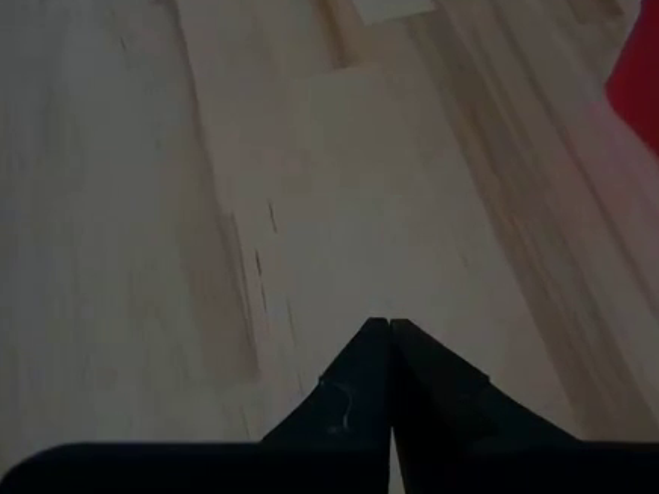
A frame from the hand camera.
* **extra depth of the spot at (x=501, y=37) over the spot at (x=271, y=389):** 6.8 cm
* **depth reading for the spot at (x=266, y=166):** 22.4 cm
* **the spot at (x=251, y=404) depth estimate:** 18.3 cm
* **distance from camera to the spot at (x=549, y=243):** 20.6 cm
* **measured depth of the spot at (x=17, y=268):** 20.6 cm
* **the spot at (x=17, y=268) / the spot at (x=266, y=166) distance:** 11.3 cm
